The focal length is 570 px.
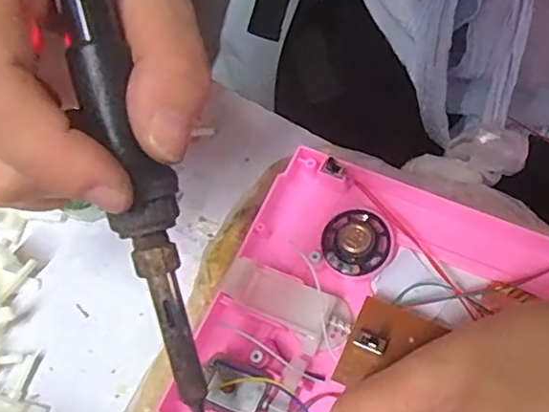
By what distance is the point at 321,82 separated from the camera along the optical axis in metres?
0.407

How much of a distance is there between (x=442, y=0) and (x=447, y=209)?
0.309 ft

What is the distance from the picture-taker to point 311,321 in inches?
8.72

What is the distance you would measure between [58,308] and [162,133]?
0.154 meters

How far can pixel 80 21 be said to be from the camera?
6.86 inches

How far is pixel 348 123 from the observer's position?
386 millimetres

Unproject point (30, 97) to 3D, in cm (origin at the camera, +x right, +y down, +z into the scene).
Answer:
(-5.5, -2.5, 15.0)

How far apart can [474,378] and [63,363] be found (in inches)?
7.64

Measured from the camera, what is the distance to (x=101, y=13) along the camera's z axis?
17.4 cm

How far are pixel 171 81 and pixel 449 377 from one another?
115 mm

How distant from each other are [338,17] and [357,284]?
0.227 meters

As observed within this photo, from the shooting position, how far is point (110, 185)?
15.8 cm

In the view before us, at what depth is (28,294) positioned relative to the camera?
0.292 metres

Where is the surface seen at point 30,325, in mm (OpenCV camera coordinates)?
(-108, 56, 286)

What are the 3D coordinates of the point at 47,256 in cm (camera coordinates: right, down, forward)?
(-10.5, 2.6, 30.1)

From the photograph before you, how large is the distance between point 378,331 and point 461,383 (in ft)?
0.208

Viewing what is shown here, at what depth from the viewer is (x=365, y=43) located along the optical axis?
379 millimetres

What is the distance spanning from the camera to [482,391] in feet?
0.474
